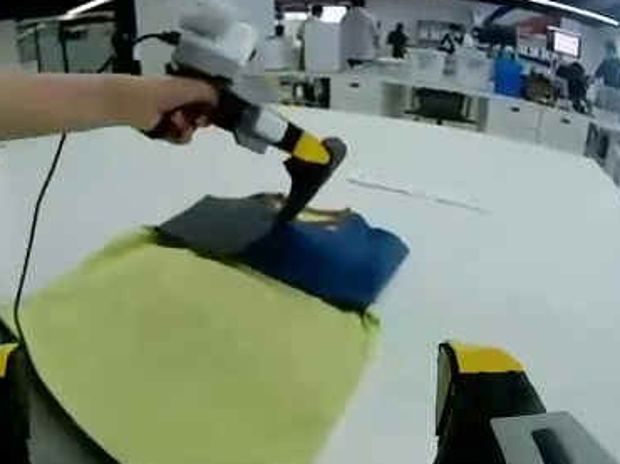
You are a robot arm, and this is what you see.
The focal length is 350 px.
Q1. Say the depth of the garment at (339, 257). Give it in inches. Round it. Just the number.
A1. 17

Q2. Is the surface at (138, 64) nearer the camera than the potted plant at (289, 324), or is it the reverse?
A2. Potted plant not found

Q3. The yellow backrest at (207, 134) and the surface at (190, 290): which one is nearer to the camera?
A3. Not found

